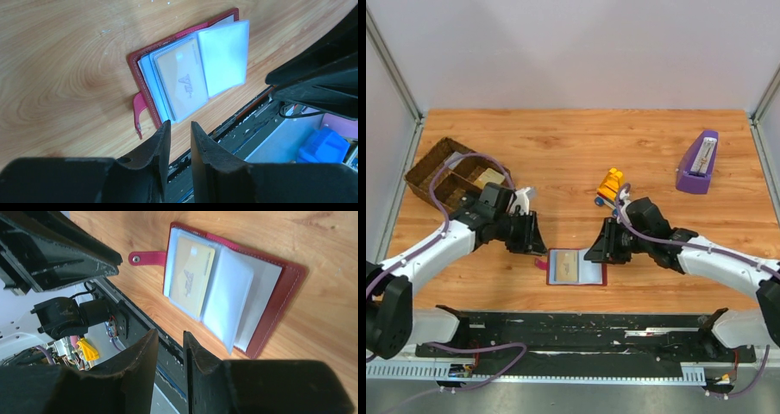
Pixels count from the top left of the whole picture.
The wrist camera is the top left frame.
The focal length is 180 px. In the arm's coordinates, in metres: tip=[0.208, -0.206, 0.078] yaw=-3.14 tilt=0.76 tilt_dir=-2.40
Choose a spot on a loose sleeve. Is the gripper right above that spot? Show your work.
Loose sleeve: at (222, 57)
Where the gripper would land: (145, 99)
Offset right in the image ≈ 0.105 m
Offset up in the image ≈ 0.038 m
Image right, in the arm's axes = (cos(yaw), sin(yaw)) = (cos(-3.14), sin(-3.14)) = (-1.000, -0.002)
Image up, in the arm's axes = (-sin(yaw), cos(yaw)) = (0.002, -1.000)
Move = offset right × image right + offset up × image up = 0.105 × (-1.000, -0.002) + 0.038 × (0.002, -1.000) = (-0.105, -0.038) m
Target = tip + move = (0.208, -0.206) + (-0.105, -0.038) = (0.103, -0.244) m
Distance to move = √((-0.105)² + (-0.038)²) = 0.112 m
Lined up (within 0.02 m)? 0.112 ≥ 0.02, so no
